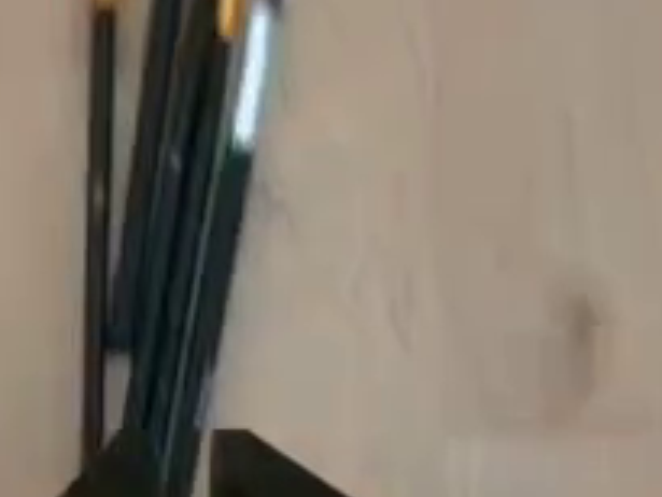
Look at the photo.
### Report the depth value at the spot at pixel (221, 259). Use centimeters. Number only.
20.5

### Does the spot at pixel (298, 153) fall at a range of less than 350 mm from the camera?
Yes.

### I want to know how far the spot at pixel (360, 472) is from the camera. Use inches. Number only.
7.8

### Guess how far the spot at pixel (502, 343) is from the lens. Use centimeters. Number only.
20.8

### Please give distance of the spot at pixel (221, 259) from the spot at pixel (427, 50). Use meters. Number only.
0.060

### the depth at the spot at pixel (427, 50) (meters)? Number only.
0.222

